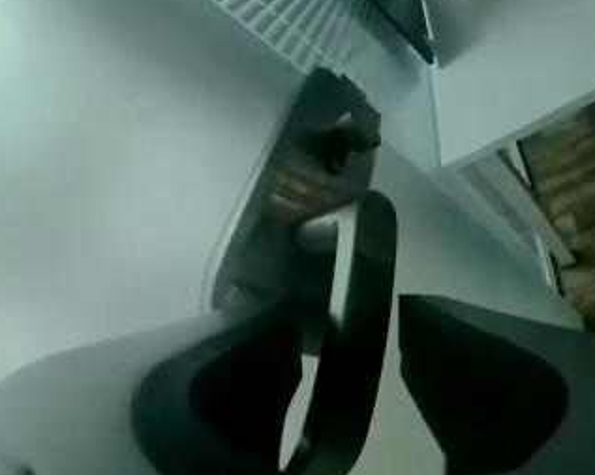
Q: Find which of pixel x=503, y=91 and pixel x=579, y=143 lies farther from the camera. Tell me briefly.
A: My answer is pixel x=579, y=143.
